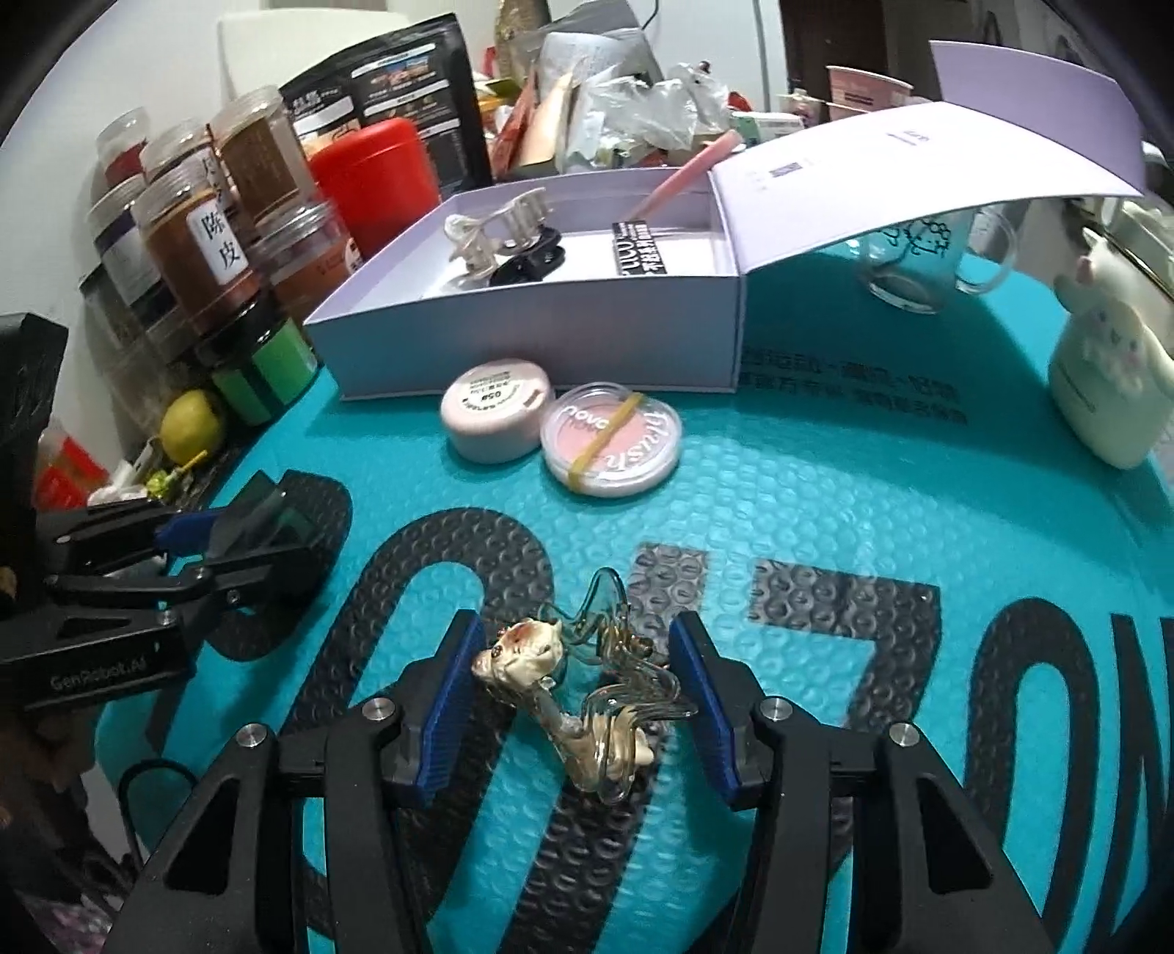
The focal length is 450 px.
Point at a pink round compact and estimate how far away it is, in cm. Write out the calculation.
Position in the image: (609, 439)
Opposite edges: (541, 439), (681, 439)
Size in pixels = 681 − 541 = 140 px
True size ≈ 5.3 cm
Depth = focal length × true size / size in pixels = 450 × 5.3 / 140 = 17.0 cm
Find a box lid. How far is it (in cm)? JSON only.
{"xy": [829, 183], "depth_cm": 14.6}
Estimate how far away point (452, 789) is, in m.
0.110
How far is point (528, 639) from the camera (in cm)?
10.2
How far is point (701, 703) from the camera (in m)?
0.085
